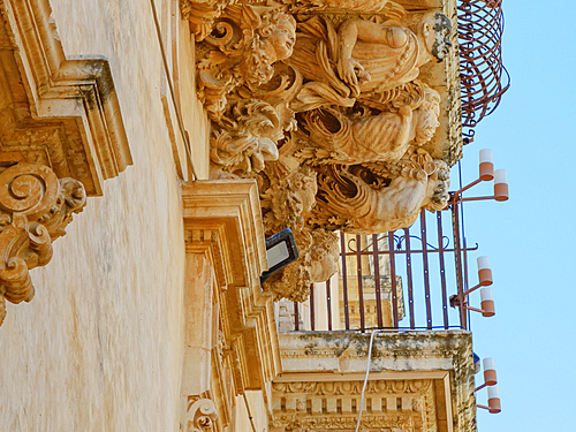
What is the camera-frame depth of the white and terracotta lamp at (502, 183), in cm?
1374.6
